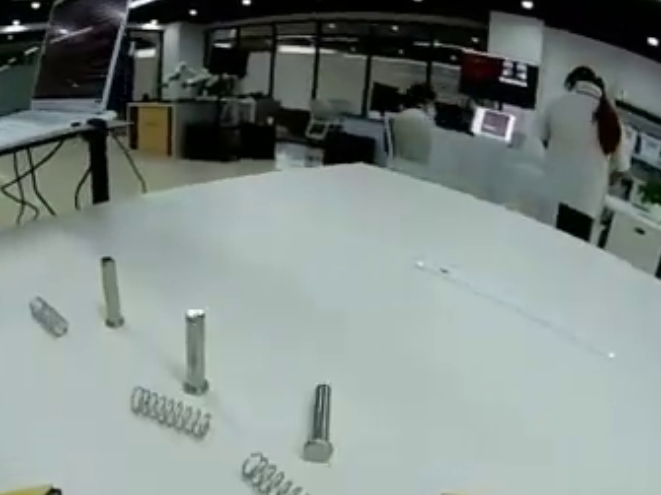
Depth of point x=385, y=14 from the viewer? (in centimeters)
It's 544.9 centimeters away.

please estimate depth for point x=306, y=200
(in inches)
About 33.1 inches from the camera.

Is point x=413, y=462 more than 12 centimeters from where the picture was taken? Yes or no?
Yes

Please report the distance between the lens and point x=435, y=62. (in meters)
About 5.453 meters from the camera.

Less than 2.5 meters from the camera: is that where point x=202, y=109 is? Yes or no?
No

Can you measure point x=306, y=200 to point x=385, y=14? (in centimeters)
That's roughly 577.2 centimeters.

